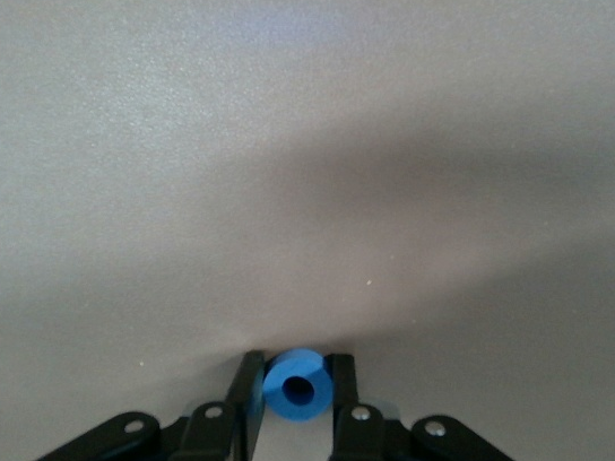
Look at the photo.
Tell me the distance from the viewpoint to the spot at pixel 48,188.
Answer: 15.3 cm
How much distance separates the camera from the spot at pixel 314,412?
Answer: 14.9 cm
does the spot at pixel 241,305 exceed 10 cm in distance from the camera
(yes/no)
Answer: Yes
